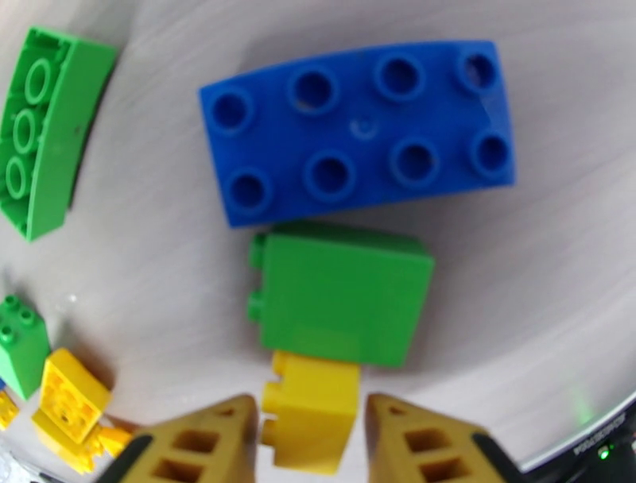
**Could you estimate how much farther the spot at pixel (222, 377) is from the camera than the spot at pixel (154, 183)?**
The spot at pixel (222, 377) sits 22 mm further back.

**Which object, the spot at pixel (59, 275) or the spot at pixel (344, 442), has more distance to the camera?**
The spot at pixel (59, 275), it's more distant.

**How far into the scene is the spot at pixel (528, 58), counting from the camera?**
62 mm or so.

